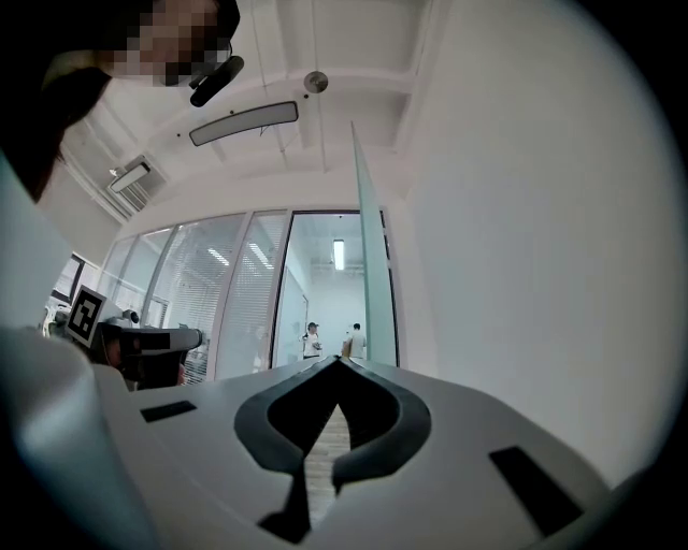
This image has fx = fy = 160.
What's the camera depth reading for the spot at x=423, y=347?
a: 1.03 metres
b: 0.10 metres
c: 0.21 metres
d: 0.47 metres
a
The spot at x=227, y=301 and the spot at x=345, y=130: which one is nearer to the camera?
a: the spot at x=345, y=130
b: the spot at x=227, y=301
b
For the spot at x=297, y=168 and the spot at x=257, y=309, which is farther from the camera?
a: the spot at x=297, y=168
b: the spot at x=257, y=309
a
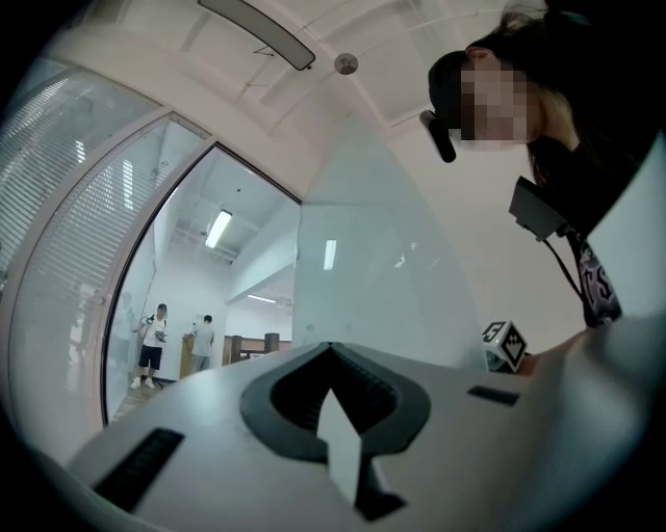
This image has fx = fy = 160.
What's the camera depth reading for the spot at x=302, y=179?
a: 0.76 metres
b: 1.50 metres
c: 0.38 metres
b
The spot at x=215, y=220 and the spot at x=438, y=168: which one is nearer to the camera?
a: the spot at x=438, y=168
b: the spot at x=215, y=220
a
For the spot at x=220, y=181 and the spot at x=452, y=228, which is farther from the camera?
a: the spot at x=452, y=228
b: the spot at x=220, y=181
b
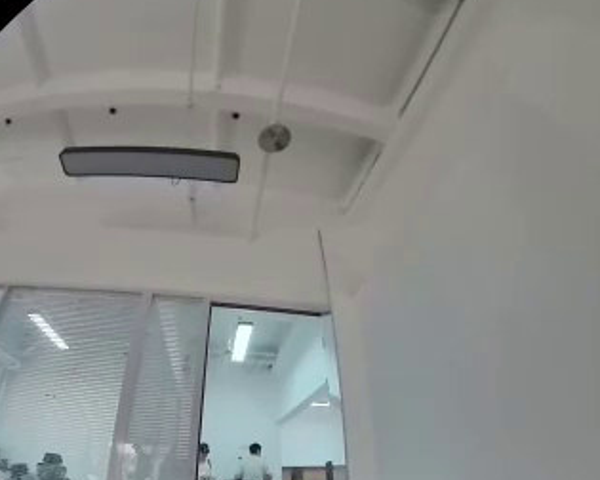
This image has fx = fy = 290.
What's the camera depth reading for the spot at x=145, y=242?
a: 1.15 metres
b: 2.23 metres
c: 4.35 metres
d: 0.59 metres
b
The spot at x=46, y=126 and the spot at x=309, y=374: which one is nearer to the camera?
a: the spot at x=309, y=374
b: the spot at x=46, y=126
b
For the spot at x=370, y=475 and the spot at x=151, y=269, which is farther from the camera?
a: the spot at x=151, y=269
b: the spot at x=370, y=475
a
